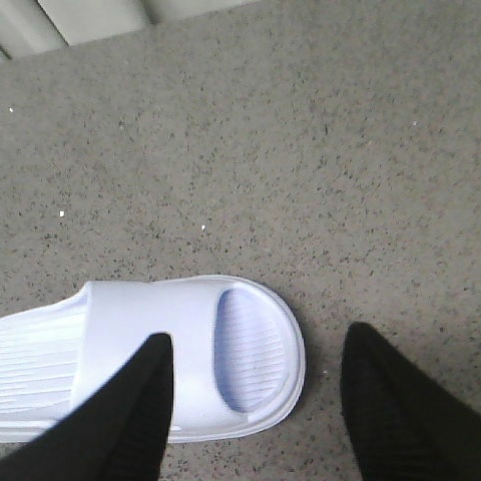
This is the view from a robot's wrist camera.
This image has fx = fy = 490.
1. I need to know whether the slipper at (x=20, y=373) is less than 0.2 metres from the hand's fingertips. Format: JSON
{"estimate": false}
